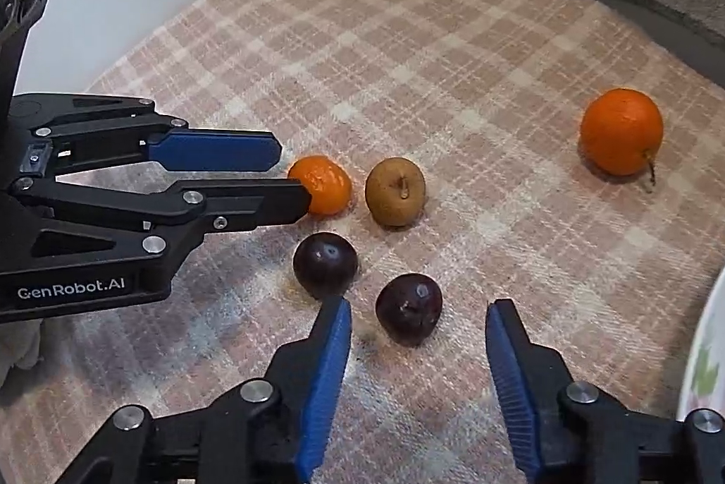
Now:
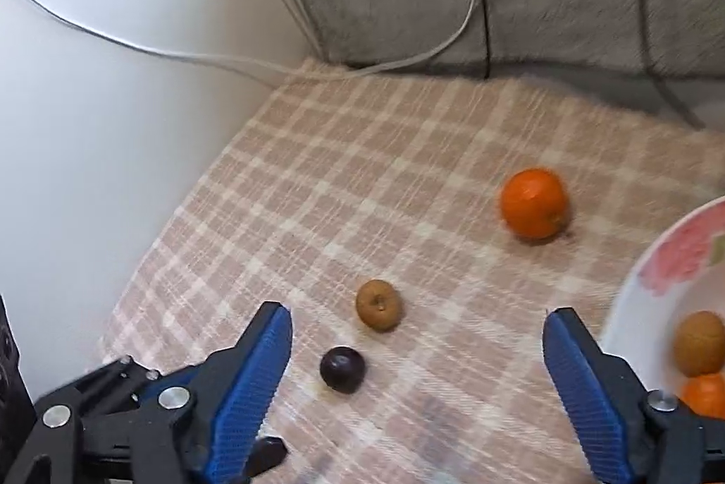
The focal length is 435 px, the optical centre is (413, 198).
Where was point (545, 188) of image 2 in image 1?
[647, 116]
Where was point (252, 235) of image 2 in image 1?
[242, 71]
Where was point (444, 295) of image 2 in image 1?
[485, 204]
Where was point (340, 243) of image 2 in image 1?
[356, 105]
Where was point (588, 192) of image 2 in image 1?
[671, 144]
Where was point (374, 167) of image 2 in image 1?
[419, 35]
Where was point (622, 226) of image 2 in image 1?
[702, 194]
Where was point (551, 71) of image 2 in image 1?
[643, 11]
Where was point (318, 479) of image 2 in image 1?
hidden
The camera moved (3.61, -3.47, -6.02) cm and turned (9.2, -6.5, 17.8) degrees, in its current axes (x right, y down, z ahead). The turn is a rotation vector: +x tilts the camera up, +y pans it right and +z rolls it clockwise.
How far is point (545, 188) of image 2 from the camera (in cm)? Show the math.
Match in image 1: (647, 116)
Lens distortion: too large to triangulate
Depth ≈ 21.2 cm
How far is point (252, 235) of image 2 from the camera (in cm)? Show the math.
Match in image 1: (242, 71)
Lens distortion: too large to triangulate
Depth ≈ 32.3 cm
